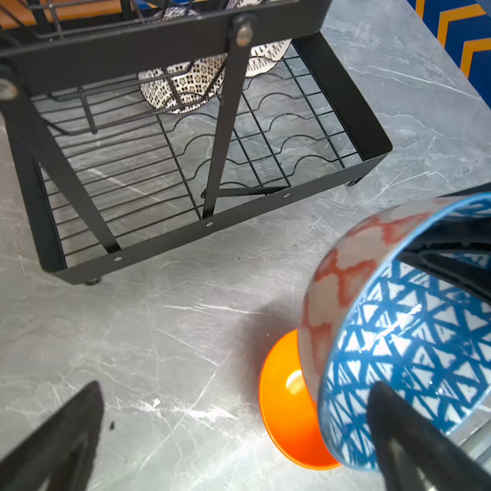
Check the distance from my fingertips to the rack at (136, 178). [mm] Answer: The Euclidean distance from the gripper fingertips to the rack at (136, 178) is 312 mm.
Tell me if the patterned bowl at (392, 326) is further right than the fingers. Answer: Yes.
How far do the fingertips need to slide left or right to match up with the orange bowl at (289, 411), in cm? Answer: With respect to the gripper tips, the lateral displacement of the orange bowl at (289, 411) is 5.2 cm right.
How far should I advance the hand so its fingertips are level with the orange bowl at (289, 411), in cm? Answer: Moving straight along its axis, the tool tip reaches the level of the orange bowl at (289, 411) after 11.4 cm.
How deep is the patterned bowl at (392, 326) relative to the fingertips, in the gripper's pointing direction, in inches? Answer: The fingertips would draw level with the patterned bowl at (392, 326) after a forward move of 2.0 in.
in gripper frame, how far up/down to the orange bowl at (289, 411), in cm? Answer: The gripper's vertical error to the orange bowl at (289, 411), expressed in its own frame, is 18.4 cm down.
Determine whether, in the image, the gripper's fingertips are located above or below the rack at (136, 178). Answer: In the image, the gripper's fingertips are below the rack at (136, 178).
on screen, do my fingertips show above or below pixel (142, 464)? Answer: The fingertips appear above pixel (142, 464) in the camera image.
